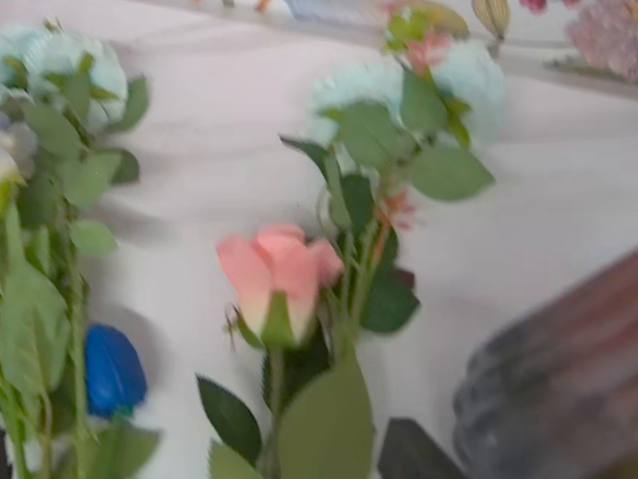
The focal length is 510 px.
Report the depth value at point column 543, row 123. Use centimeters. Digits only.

39.3

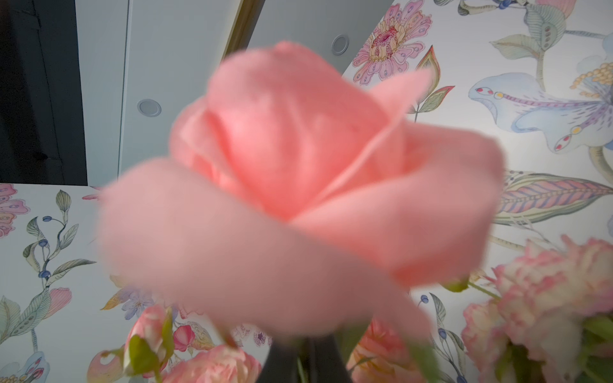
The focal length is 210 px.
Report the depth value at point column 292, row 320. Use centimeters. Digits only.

7.5

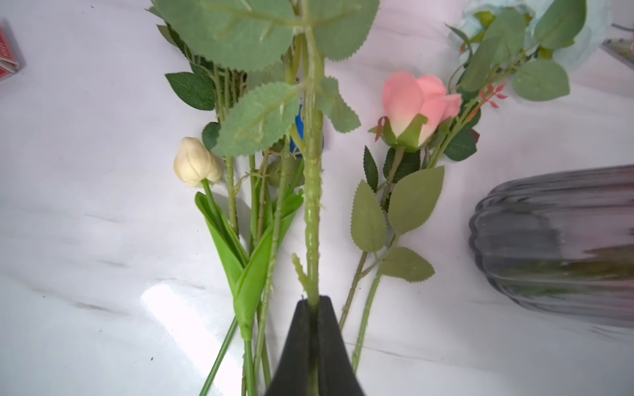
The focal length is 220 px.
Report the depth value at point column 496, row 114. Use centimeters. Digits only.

23.1

